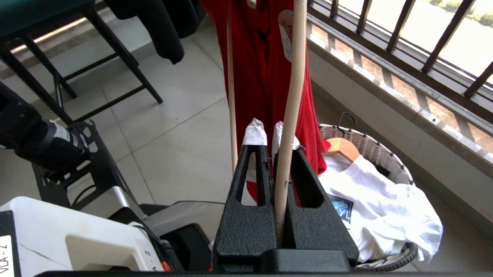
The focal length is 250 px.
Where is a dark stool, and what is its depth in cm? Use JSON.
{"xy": [28, 14], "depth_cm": 78.5}
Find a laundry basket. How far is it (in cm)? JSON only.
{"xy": [374, 151], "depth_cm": 65.5}
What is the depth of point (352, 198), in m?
0.558
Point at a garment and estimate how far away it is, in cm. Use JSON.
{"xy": [384, 209], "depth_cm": 53.1}
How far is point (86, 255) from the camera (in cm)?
30.9
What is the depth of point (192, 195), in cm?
100.9
